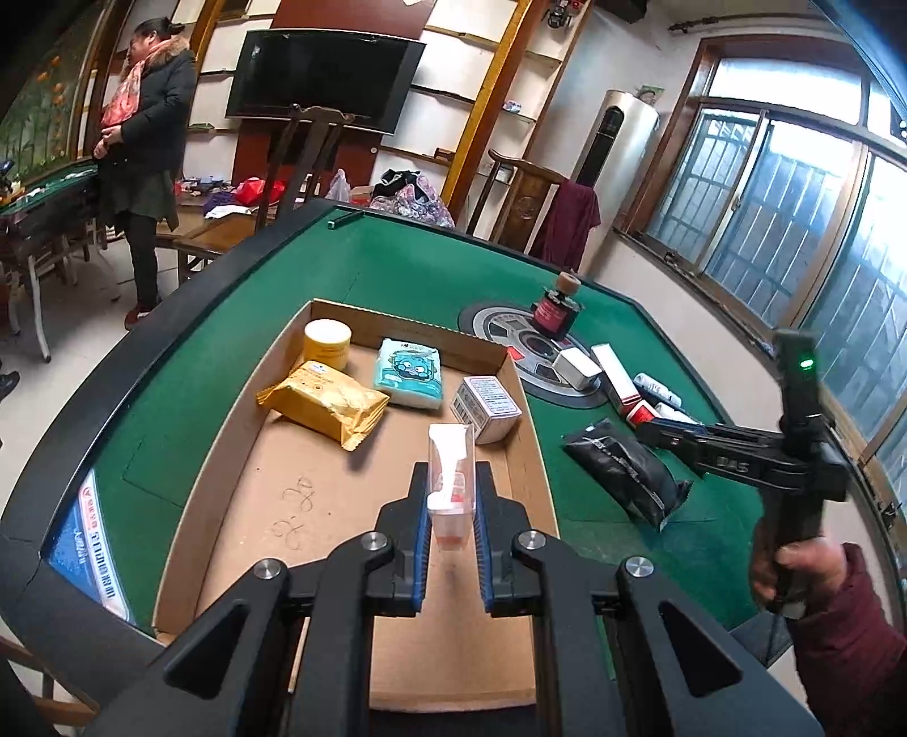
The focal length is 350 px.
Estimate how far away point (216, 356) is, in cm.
25.7
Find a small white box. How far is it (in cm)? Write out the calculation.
Pixel: (488, 406)
Edge pixels: (463, 379), (505, 436)
Span in the image = sqrt((505 - 463)**2 + (436 - 379)**2) = 71 px
True span ~ 5.8 cm
Distance from the camera = focal length * true span / span in the image = 350 * 5.8 / 71 = 28.6 cm
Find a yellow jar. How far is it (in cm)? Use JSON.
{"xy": [327, 342], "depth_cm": 26.4}
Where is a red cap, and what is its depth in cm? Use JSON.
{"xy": [451, 482], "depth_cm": 10.3}
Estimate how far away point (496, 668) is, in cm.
14.7
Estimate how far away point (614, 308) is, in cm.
75.8
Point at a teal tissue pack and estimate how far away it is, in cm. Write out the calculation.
Pixel: (410, 372)
Edge pixels: (375, 368), (442, 380)
Span in the image = sqrt((442 - 375)**2 + (380 - 368)**2) = 68 px
True span ~ 5.7 cm
Distance from the camera = focal length * true span / span in the image = 350 * 5.7 / 68 = 29.3 cm
